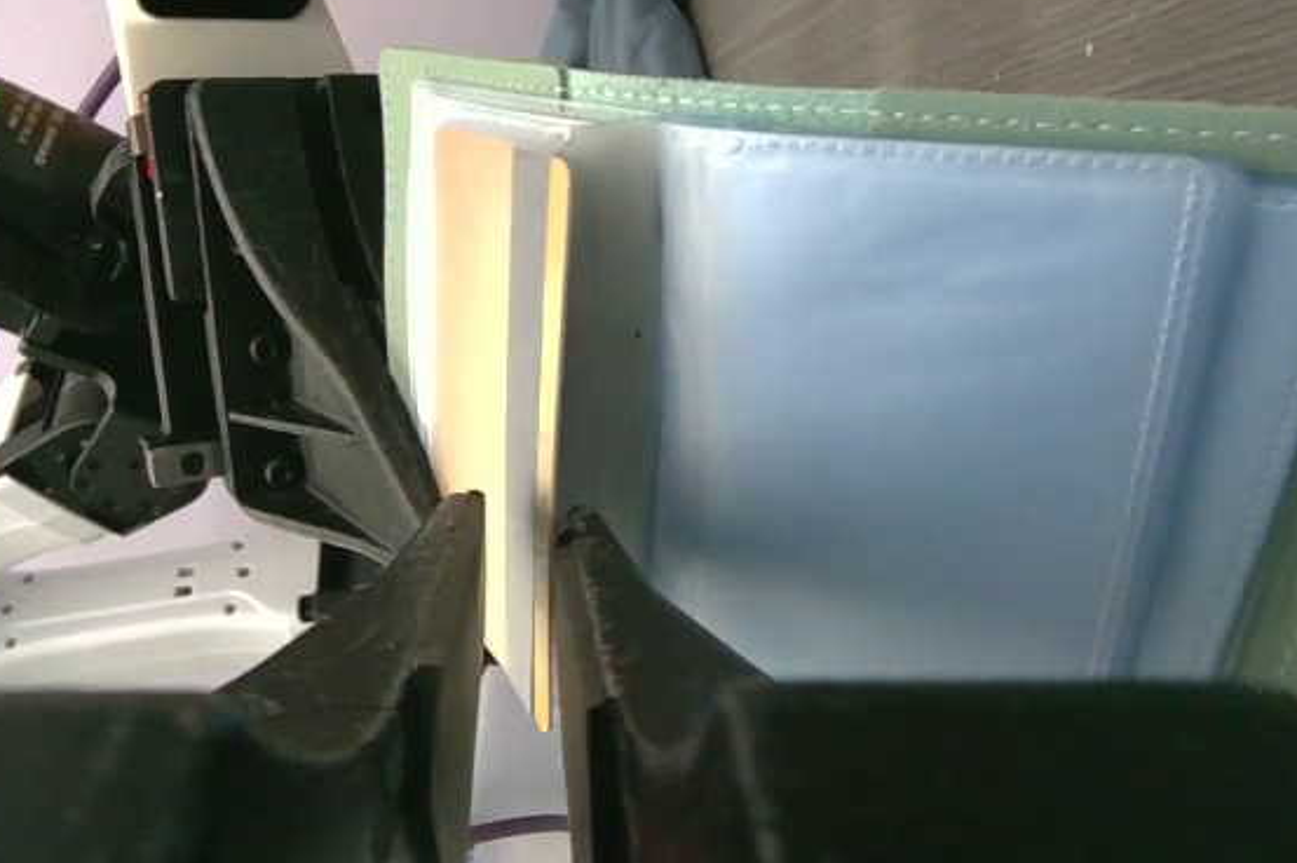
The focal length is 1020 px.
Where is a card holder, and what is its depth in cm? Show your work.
Location: (946, 301)
Edges: (658, 396), (1194, 429)
Span in pixels = √((1194 − 658)² + (429 − 396)²) = 537 px
True span ≈ 6.3 cm
Distance = focal length × true span ÷ span in pixels = 1020 × 6.3 ÷ 537 = 12.0 cm
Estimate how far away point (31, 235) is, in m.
0.286
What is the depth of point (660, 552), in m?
0.146
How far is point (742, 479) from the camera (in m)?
0.137
